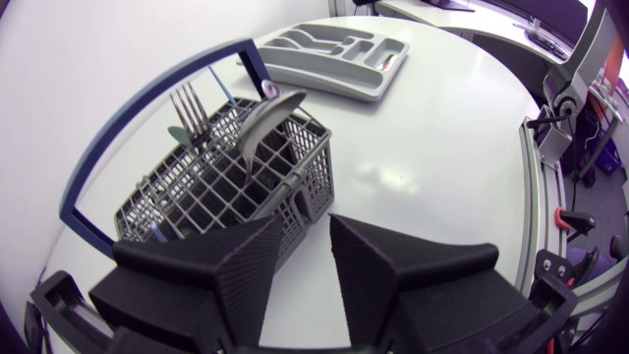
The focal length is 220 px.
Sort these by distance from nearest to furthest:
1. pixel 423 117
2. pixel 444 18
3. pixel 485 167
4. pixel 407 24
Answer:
pixel 485 167, pixel 423 117, pixel 407 24, pixel 444 18

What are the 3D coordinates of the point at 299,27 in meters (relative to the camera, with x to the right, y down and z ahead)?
(-0.019, -0.426, 0.623)

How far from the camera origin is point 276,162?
185 mm

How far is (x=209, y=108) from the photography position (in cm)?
48.6

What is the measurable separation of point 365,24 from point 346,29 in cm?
21.9

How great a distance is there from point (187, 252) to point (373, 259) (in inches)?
1.89

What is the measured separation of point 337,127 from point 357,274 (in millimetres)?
321

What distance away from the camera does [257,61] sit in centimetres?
17.8

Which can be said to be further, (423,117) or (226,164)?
(423,117)

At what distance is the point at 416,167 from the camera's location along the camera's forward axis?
0.295 meters

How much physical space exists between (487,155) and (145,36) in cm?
85.2

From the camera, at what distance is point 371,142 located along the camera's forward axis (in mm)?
338

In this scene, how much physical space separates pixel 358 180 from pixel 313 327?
7.83 inches

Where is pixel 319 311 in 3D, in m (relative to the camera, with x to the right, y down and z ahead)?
(0.016, 0.164, 0.203)

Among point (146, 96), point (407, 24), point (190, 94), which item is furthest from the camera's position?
point (407, 24)

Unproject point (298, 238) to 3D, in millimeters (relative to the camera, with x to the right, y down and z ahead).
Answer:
(-8, 89, 244)

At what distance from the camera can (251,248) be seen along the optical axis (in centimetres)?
6.5

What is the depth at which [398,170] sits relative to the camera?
298mm

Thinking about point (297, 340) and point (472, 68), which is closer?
point (297, 340)

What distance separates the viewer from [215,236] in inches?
2.51

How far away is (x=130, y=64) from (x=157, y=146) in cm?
27.8

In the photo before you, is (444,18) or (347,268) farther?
(444,18)

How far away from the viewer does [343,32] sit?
22.28 inches
